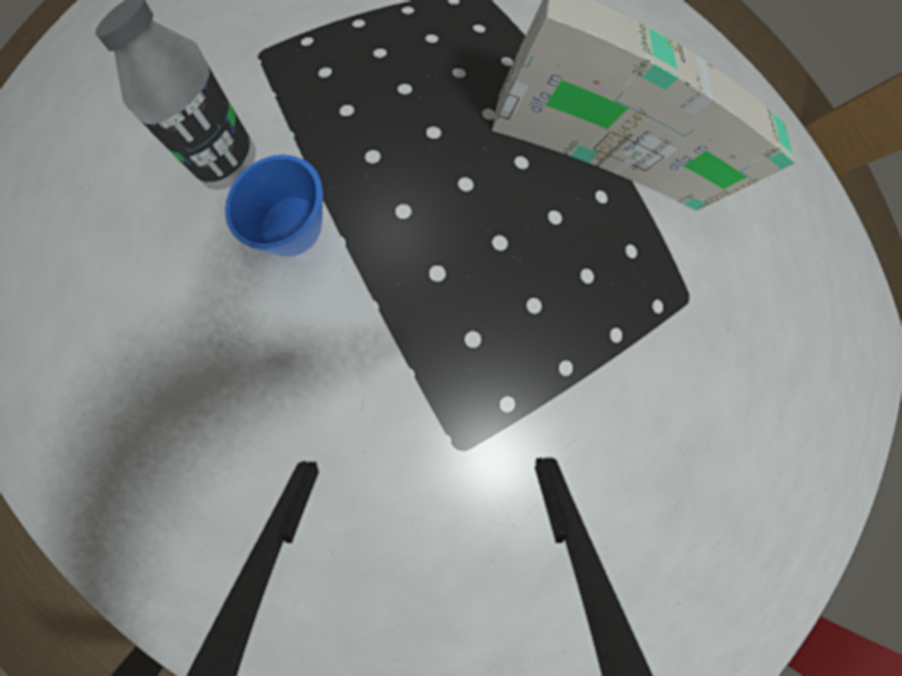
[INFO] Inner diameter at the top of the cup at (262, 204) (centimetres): 6.0 cm
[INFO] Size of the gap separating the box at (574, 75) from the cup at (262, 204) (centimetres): 14.9 cm
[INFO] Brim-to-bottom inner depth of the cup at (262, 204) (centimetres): 4.7 cm
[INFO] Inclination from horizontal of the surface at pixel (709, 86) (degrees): 1°
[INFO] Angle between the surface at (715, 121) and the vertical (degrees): 0°
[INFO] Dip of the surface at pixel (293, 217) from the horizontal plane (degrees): 0°
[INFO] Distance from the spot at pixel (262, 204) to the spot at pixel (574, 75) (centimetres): 23.6 cm
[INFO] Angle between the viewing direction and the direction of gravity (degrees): 9°
